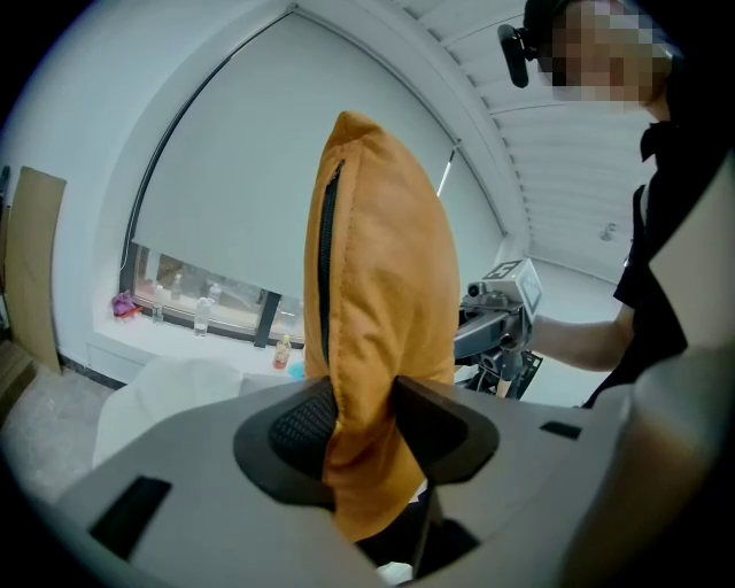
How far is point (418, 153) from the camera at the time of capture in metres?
1.079

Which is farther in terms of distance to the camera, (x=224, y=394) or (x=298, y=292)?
(x=298, y=292)

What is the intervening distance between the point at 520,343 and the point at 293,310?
1.234 m

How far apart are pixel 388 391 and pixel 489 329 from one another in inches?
5.56

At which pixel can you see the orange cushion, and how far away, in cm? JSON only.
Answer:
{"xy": [379, 323], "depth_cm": 8.5}

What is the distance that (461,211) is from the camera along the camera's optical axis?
59.00 inches

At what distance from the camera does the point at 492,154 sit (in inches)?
48.45

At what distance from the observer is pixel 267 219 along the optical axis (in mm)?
792

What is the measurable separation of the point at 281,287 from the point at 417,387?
3.297ft

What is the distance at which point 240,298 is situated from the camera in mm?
1018

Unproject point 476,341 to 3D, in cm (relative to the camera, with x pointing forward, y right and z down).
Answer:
(16.3, 11.4, 5.2)

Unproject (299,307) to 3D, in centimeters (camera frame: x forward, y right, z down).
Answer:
(119.0, -49.2, 10.2)

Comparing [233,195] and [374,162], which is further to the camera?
[233,195]

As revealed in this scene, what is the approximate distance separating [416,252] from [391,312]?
0.121 ft

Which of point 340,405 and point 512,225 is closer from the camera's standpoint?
point 340,405

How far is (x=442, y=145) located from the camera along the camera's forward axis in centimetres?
116.1

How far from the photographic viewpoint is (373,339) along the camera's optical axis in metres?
0.084

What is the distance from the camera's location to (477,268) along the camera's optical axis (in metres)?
1.943
